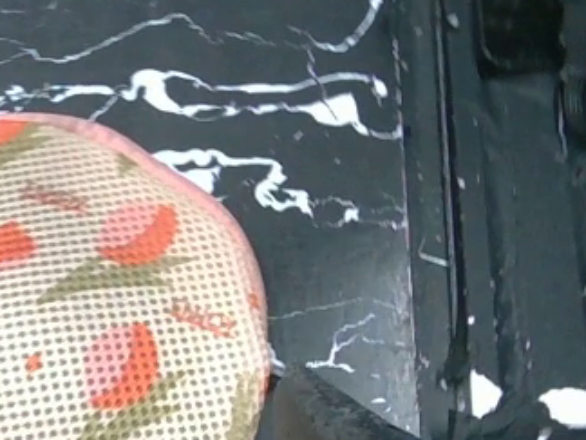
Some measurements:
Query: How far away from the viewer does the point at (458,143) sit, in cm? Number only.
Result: 32.2
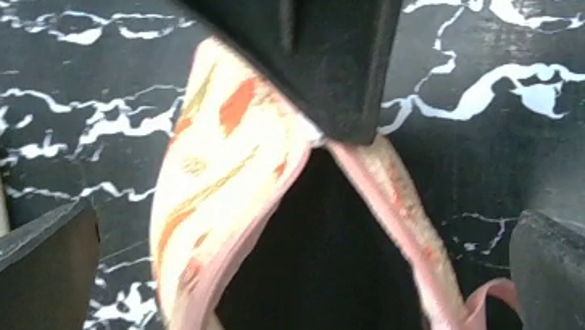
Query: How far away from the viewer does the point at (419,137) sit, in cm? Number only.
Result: 30.9
